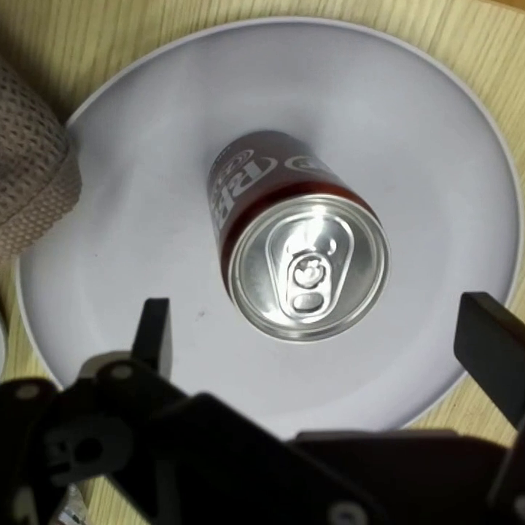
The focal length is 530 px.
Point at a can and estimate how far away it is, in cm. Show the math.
Position in the image: (301, 239)
Opposite edges: (229, 296), (343, 183)
Apparent span = √((343 - 229)² + (296 - 183)²) = 161 px
Physical span ≈ 5.2 cm
Distance from the camera = focal length · physical span / apparent span = 530 · 5.2 / 161 = 17.1 cm
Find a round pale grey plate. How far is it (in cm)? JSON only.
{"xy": [317, 79], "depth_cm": 24.7}
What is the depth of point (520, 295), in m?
0.311
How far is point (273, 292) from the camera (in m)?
0.177
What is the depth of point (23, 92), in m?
0.219
